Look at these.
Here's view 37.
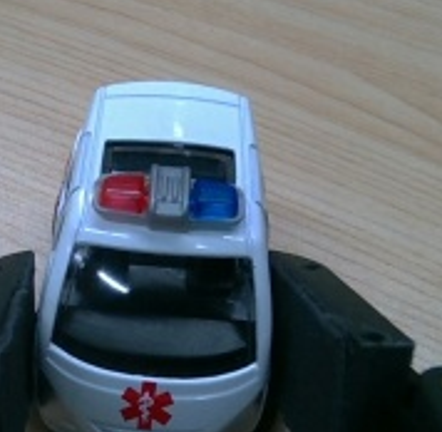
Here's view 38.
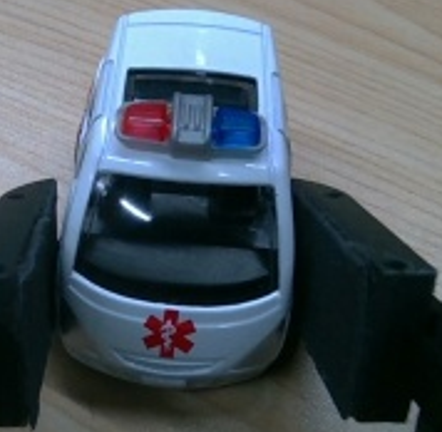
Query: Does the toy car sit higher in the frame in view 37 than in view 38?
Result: no
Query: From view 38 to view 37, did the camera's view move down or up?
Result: up
